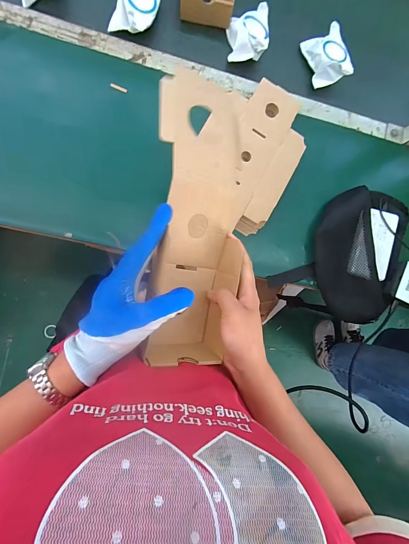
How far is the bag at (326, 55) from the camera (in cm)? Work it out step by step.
Endpoints: (332, 22), (350, 75)
Real size ≈ 11.8 cm
Apparent size = √((350 − 332)² + (75 − 22)²) = 56 px
Focal length ≈ 280 px
Depth = focal length × real size / apparent size = 280 × 11.8 / 56 = 59.0 cm
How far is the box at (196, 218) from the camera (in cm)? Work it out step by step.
Endpoints: (191, 71), (171, 366)
Real size ≈ 37.7 cm
Apparent size = √((191 − 171)² + (366 − 71)²) = 296 px
Depth = focal length × real size / apparent size = 280 × 37.7 / 296 = 35.7 cm
